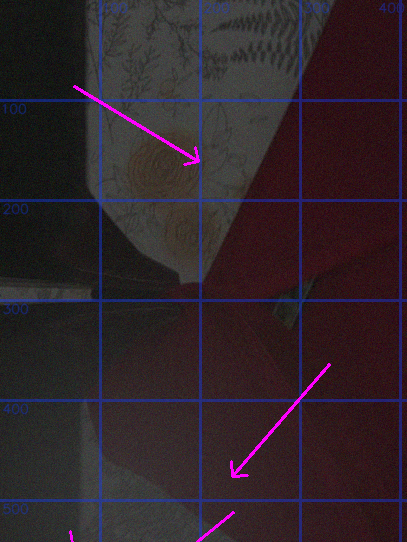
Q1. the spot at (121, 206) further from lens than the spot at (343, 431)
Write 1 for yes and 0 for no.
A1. 1

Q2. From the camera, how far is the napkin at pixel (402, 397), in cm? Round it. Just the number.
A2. 20

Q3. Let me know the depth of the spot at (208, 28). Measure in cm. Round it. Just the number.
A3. 28

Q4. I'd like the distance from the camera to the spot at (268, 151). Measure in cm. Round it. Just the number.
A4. 24

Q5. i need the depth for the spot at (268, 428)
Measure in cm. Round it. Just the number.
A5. 21

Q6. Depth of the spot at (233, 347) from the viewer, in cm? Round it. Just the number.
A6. 21

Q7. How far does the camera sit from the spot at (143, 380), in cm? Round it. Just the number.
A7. 22

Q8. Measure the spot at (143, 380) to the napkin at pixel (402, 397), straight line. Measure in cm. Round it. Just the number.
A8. 11

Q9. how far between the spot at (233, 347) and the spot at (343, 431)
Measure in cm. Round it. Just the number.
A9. 6

